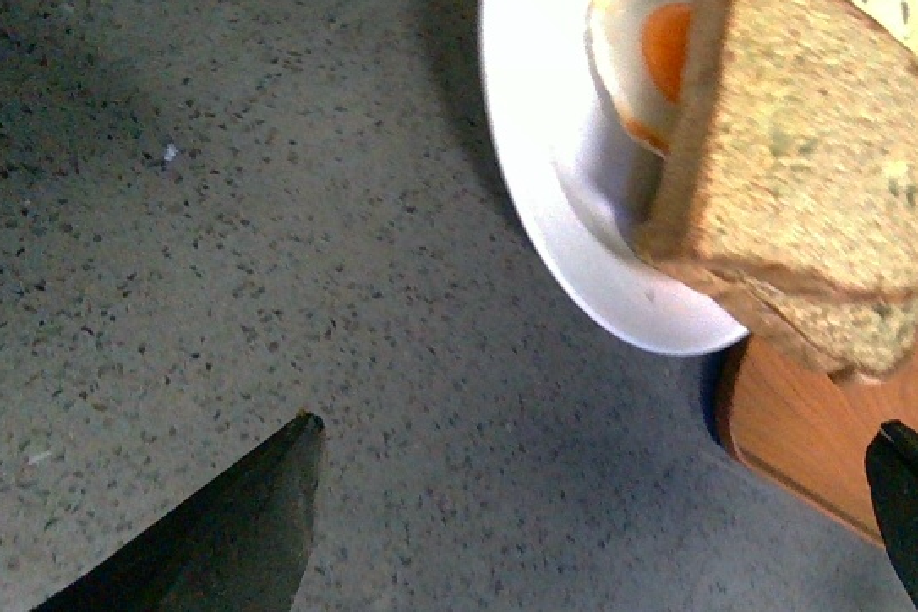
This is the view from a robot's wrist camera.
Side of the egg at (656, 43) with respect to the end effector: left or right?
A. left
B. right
B. right
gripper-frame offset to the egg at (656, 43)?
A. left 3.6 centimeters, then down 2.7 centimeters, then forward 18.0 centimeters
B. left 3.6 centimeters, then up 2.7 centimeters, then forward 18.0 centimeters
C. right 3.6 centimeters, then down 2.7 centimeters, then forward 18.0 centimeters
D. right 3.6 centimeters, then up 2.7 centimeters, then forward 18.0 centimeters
D. right 3.6 centimeters, then up 2.7 centimeters, then forward 18.0 centimeters
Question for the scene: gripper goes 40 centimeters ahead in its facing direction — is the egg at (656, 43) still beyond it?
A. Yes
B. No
B. No
